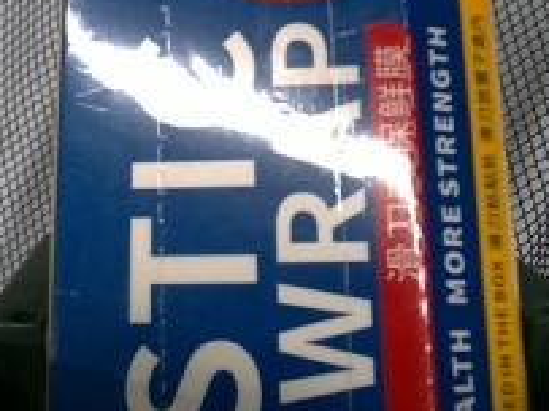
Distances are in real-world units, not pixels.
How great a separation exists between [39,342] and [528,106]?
0.169m

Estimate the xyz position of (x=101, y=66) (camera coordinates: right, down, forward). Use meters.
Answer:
(-0.022, -0.017, 0.072)

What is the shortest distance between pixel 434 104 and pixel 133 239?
0.126 ft

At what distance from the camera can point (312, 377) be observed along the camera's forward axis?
0.214 ft

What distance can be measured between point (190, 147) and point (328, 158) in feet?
0.053

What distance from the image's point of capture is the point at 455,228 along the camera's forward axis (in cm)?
6.9

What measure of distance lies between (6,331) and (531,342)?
0.212ft

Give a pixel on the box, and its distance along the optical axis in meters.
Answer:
[274, 231], 0.068 meters

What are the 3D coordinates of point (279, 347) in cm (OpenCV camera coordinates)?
(0.0, 1.6, 6.6)

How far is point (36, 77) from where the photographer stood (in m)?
0.211

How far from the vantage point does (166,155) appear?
0.070 meters

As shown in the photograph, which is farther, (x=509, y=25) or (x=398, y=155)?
(x=509, y=25)

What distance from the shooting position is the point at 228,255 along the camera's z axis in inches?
2.65

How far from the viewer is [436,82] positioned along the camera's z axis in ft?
0.234

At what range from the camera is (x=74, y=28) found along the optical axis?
73mm

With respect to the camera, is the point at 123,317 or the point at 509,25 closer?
the point at 123,317

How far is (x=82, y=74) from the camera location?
0.236 ft
